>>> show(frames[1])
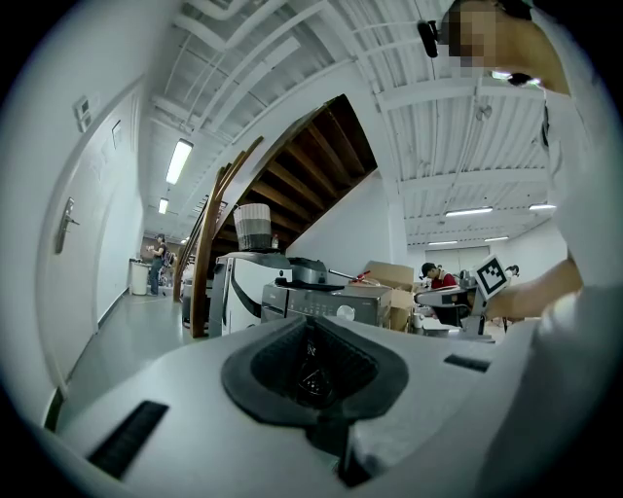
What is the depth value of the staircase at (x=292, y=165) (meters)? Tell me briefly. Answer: Looks like 1.52 m.
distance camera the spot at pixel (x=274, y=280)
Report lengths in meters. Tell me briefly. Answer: About 1.12 m.
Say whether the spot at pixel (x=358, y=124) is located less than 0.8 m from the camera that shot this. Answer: no
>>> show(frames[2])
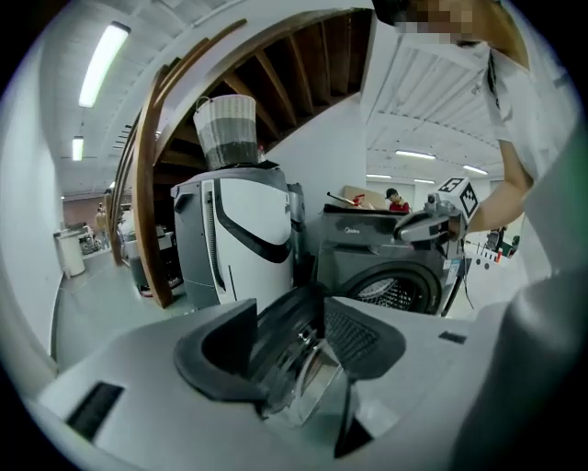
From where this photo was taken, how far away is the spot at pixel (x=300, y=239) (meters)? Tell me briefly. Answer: The spot at pixel (x=300, y=239) sits about 1.46 m away.
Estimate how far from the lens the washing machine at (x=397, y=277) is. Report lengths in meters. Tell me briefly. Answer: Its depth is about 0.41 m.
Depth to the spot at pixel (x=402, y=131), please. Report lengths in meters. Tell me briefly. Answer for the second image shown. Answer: Its depth is about 2.14 m.
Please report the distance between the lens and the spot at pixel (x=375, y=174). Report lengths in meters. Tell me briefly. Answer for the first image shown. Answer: It's roughly 2.05 m from the lens.
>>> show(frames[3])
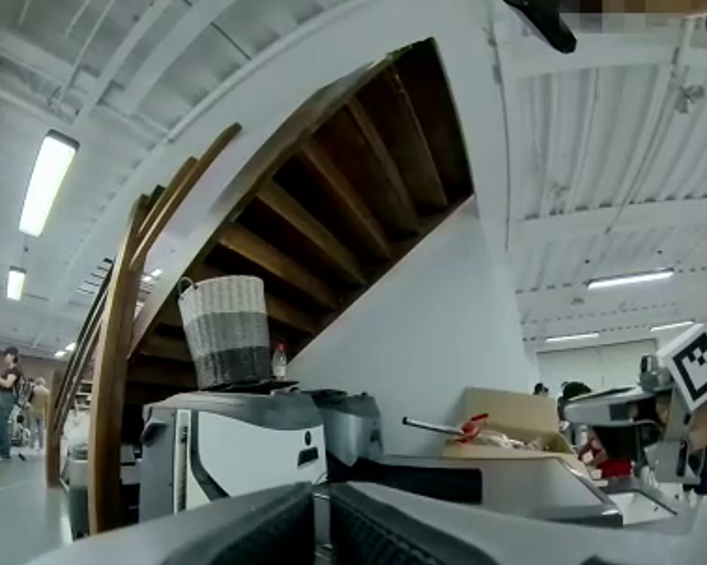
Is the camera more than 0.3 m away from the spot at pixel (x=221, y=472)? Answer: yes
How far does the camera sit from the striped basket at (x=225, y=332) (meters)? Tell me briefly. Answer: I'd say 0.99 m.
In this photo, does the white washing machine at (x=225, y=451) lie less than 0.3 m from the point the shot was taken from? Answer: no
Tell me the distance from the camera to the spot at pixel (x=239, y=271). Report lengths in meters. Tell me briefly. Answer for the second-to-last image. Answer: Approximately 0.64 m.
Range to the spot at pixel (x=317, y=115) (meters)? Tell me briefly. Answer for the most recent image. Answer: It's roughly 1.14 m from the lens.
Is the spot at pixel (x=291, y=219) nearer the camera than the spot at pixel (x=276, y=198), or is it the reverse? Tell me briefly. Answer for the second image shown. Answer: The spot at pixel (x=276, y=198) is closer.
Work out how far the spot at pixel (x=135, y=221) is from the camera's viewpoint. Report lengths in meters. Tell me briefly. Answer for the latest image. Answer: I'd say 1.49 m.
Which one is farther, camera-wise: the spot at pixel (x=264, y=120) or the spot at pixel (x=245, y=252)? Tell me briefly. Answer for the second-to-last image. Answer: I'd go with the spot at pixel (x=264, y=120).
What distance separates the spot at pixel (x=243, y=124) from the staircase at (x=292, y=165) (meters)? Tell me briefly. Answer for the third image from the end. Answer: I get 0.84 m.
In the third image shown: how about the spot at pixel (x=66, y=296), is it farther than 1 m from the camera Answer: yes
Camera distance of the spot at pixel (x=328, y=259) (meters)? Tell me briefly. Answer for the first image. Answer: Maybe 2.20 m.
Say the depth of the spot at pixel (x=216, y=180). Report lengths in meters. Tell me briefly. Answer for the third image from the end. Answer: Maybe 1.75 m.
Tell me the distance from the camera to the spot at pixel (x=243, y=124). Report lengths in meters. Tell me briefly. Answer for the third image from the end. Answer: The spot at pixel (x=243, y=124) sits about 1.38 m away.
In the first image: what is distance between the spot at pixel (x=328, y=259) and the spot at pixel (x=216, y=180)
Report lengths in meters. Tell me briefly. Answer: Somewhere around 2.00 m.
